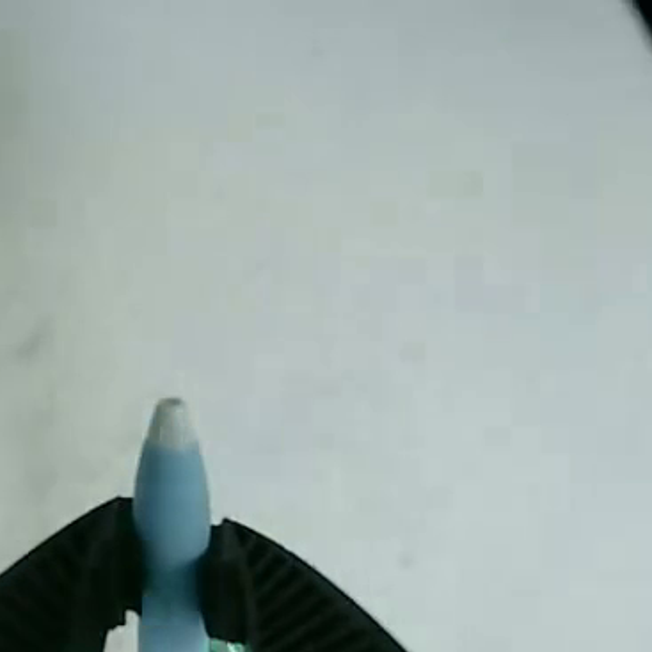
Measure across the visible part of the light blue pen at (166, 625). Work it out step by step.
Real span ≈ 1.1 cm
Opposite edges: (139, 625), (203, 625)
Span in the image = 203 - 139 = 64 px
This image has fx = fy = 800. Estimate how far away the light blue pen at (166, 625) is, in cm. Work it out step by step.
Depth = focal length × real span / span in the image = 800 × 1.1 / 64 = 13.8 cm
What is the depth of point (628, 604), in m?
0.294
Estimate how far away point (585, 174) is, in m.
0.277
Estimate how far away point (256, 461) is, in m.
0.249
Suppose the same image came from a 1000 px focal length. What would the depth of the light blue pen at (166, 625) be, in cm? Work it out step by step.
Depth = focal length × real span / span in the image = 1000 × 1.1 / 64 = 17.2 cm
